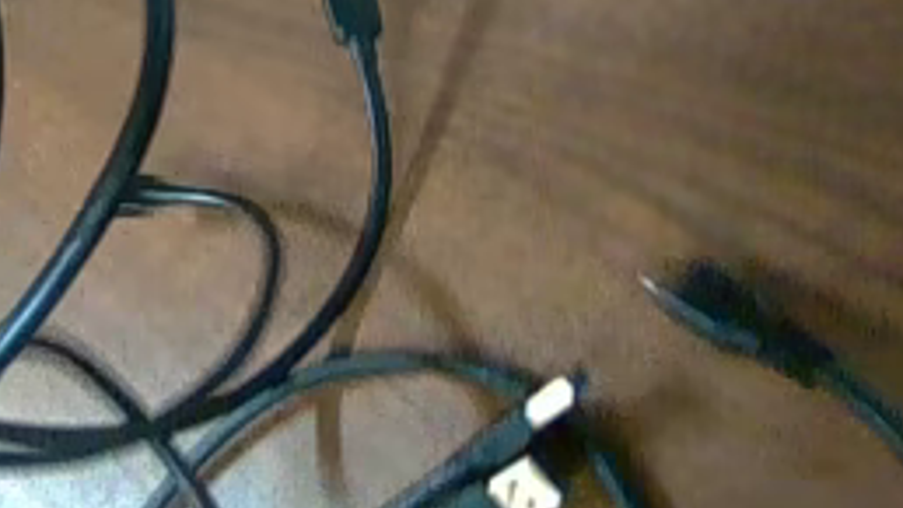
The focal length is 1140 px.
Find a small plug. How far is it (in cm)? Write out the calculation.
Pixel: (708, 299)
Edge pixels: (678, 280), (817, 373)
Apparent size = sqrt((817 - 678)**2 + (373 - 280)**2) = 167 px
Real size ~ 3.6 cm
Depth = focal length * real size / apparent size = 1140 * 3.6 / 167 = 24.6 cm
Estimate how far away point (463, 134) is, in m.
0.321
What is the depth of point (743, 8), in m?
0.279
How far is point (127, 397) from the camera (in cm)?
36.4
